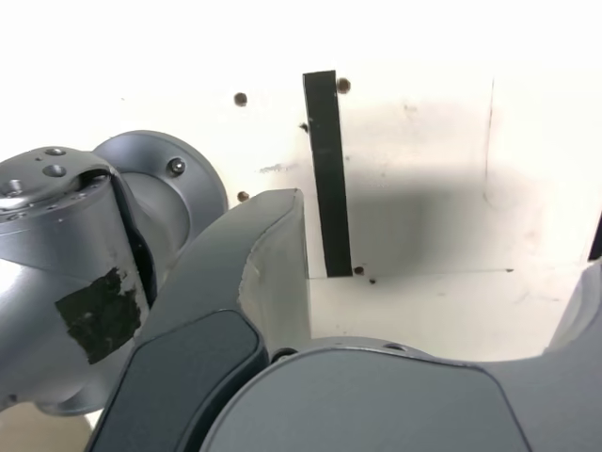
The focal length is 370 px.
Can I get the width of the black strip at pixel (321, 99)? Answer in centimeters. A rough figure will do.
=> Approx. 2 cm
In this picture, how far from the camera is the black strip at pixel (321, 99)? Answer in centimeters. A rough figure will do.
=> Approx. 23 cm
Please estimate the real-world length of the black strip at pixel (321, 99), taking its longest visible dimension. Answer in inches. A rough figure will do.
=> Approx. 6 in
